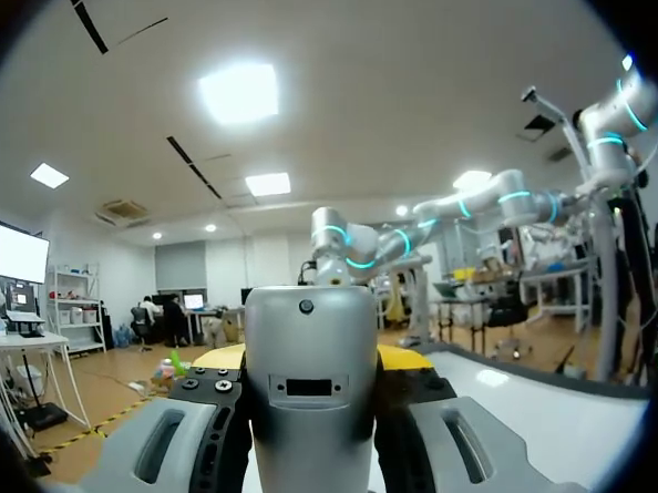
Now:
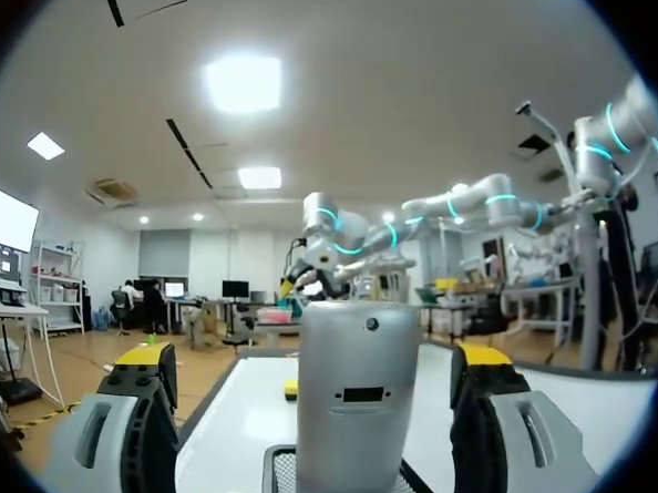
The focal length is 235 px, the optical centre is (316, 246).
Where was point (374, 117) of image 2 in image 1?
[377, 114]
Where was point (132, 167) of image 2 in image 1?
[139, 186]
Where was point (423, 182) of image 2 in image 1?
[433, 173]
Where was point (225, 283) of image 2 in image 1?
[243, 290]
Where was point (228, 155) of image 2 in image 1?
[233, 165]
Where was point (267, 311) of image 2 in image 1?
hidden
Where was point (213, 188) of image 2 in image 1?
[222, 199]
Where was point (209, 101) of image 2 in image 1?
[208, 114]
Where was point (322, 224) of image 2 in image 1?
[331, 243]
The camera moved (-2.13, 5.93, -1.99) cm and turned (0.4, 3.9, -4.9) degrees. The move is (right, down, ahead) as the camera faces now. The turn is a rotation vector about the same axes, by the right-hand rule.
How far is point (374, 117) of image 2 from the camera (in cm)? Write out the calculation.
Match in image 1: (377, 114)
Lens distortion: too large to triangulate
Depth ~ 214.0 cm
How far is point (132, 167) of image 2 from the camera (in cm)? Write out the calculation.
Match in image 1: (139, 186)
Lens distortion: too large to triangulate
Depth ~ 242.8 cm
